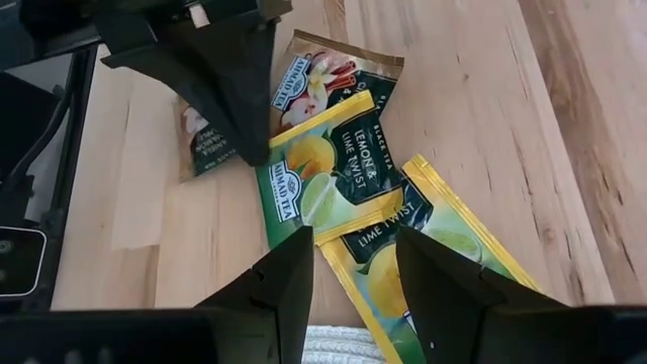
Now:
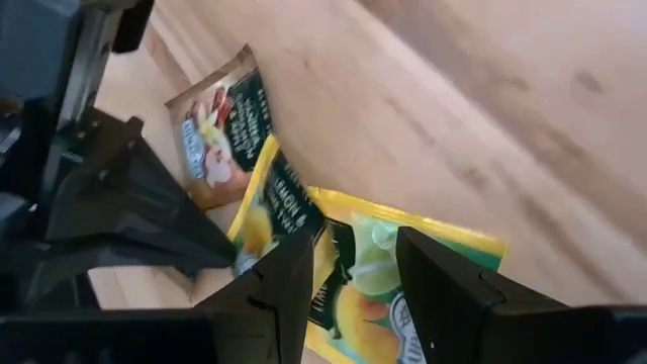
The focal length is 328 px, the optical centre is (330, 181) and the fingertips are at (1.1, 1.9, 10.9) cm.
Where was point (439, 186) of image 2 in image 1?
[515, 224]
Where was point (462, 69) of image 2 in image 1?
[585, 161]
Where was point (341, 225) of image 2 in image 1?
[424, 199]
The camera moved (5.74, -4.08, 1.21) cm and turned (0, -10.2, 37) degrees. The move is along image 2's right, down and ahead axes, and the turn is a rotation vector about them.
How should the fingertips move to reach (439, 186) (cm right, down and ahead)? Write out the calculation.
Same point in image 1: (515, 224)
Lens distortion: small
With the camera's turn undone = (515, 224) rotated by (0, 10.2, -37) degrees = (584, 74)
Parallax in x = 584 - 439 = 145 px
Pixels from centre = 584 - 330 = 254 px
Depth = (focal length * move right - pixels from centre * move ahead) / parallax = (328 * 5.74 - 254 * 1.21) / 145 = (1882.72 - 307.34) / 145 = 1575.38 / 145 = 10.9 cm
Right of the camera = (x - centre x) * depth / focal length = (439 - 330) * 10.9 / 328 = 3.6 cm
Down from the camera = (y - centre y) * depth / focal length = (186 - 181) * 10.9 / 328 = 0.2 cm
From the fingertips = (right, down, depth) - fingertips = (3.6, 0.2, 10.9) - (1.1, 1.9, 10.9) = (2.5, -1.7, 0.0) cm
Between the fingers? maybe
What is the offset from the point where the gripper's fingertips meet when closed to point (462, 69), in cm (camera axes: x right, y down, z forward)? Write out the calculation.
Same point in image 1: (585, 161)
Lens distortion: small
With the camera's turn undone = (585, 161) rotated by (0, 10.2, -37) degrees = (612, -36)
Parallax in x = 612 - 462 = 150 px
Pixels from centre = 612 - 330 = 282 px
Depth = (focal length * move right - pixels from centre * move ahead) / parallax = (328 * 5.74 - 282 * 1.21) / 150 = (1882.72 - 341.22) / 150 = 1541.5 / 150 = 10.3 cm
Right of the camera = (x - centre x) * depth / focal length = (462 - 330) * 10.3 / 328 = 4.1 cm
Down from the camera = (y - centre y) * depth / focal length = (69 - 181) * 10.3 / 328 = -3.5 cm
From the fingertips = (right, down, depth) - fingertips = (4.1, -3.5, 10.3) - (1.1, 1.9, 10.9) = (3.0, -5.4, -0.6) cm
Between the fingers? no
